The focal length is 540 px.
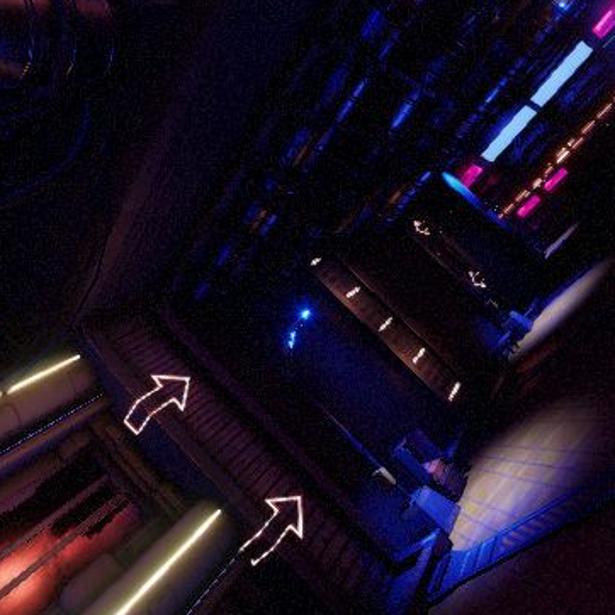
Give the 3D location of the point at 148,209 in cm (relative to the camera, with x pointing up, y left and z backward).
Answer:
(193, 310, -1067)

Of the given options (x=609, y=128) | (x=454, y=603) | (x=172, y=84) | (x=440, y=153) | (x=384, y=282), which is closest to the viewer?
(x=172, y=84)

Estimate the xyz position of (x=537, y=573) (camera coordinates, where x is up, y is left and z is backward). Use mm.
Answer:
(-4209, -3665, -8669)

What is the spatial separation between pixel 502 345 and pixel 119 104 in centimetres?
1727

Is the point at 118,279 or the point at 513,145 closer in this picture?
the point at 118,279

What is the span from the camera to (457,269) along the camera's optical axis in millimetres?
27048

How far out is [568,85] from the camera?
3758cm

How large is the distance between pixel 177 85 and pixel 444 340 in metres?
16.3

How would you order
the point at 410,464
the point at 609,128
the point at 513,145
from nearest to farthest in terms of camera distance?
the point at 410,464 → the point at 513,145 → the point at 609,128

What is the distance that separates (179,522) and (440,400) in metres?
10.0

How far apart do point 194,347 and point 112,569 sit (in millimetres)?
5234

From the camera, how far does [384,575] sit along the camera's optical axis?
1279cm

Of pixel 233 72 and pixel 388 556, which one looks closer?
pixel 233 72

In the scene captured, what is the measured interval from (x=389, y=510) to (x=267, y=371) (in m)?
4.95

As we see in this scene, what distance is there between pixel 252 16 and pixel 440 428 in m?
13.9

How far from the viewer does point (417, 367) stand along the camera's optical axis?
61.8 ft

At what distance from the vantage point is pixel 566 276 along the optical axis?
26654mm

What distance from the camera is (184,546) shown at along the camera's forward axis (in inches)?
434

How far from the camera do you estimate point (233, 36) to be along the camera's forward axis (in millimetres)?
8503

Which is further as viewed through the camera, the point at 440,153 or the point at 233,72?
the point at 440,153

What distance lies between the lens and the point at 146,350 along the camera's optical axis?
44.0 ft

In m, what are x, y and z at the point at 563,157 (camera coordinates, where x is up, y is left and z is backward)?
(14.21, -24.10, -50.15)

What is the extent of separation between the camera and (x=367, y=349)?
18705mm
